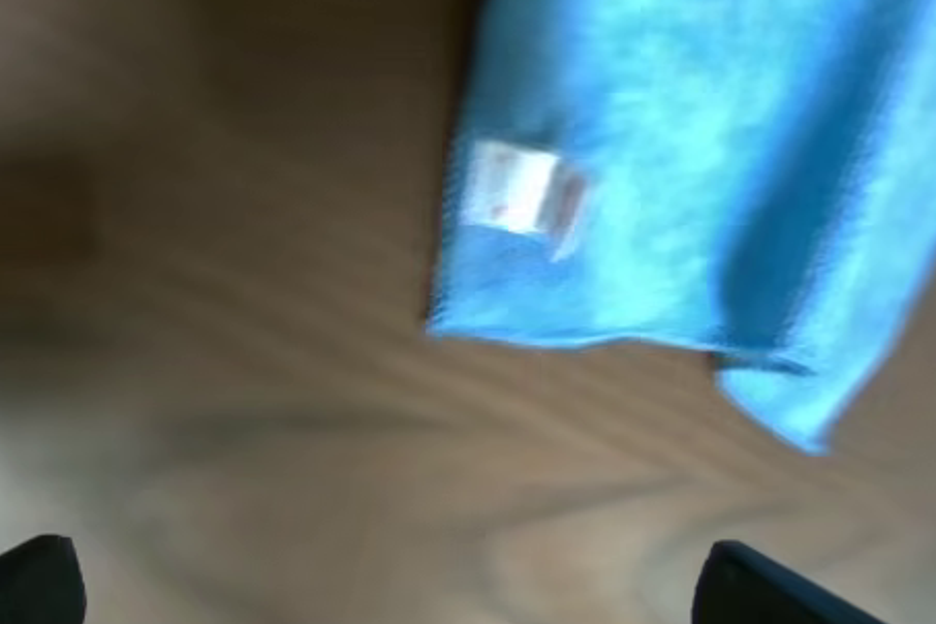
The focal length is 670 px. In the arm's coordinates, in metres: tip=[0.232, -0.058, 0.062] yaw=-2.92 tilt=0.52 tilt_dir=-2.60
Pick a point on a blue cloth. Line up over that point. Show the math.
Blue cloth: pixel (782, 102)
Spot straight below the gripper: (222, 389)
Offset right in the image ≈ 0.177 m
Offset up in the image ≈ 0.070 m
Image right, in the arm's axes = (cos(yaw), sin(yaw)) = (cos(-2.92), sin(-2.92)) = (-0.976, -0.220)
Image up, in the arm's axes = (-sin(yaw), cos(yaw)) = (0.220, -0.976)
Move = offset right * image right + offset up * image up = 0.177 * (-0.976, -0.220) + 0.070 * (0.220, -0.976) = (-0.157, -0.107) m
Goal = tip + move = (0.232, -0.058) + (-0.157, -0.107) = (0.075, -0.165) m
Distance to move = sqrt((-0.157)^2 + (-0.107)^2) = 0.190 m
Lined up before moving (within 0.02 m)? 0.190 >= 0.02, so no
